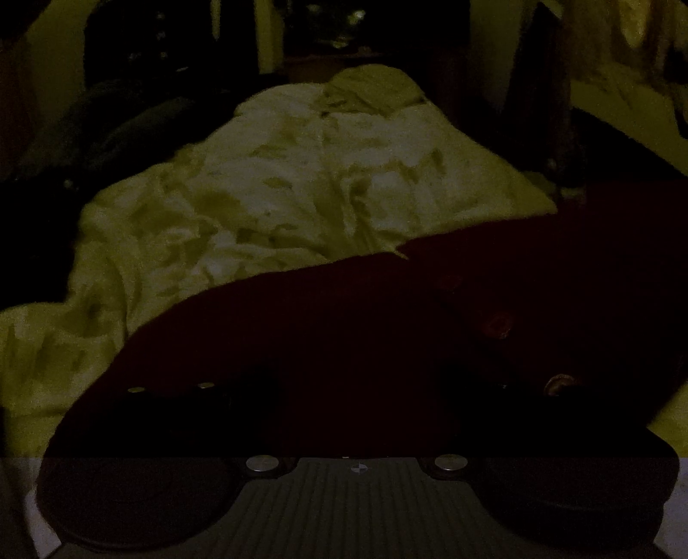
Would you say the spot at pixel (x=391, y=548) is behind the spot at pixel (x=503, y=84), depth-wise, from the camera's view? Yes or no?

no

Find the distance between the spot at pixel (x=231, y=182) and the camera.

The camera depth at the spot at pixel (x=231, y=182) is 15.5 inches.

Are the camera and the spot at pixel (x=246, y=209) less than 7 inches apart? Yes or no?

no

